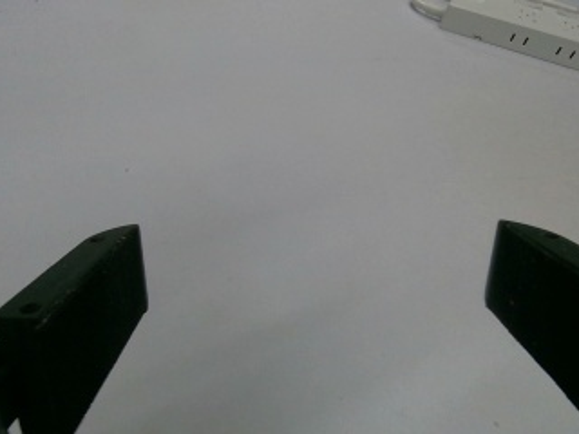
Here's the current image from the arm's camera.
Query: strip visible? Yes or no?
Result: yes
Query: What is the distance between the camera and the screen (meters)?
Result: not in frame
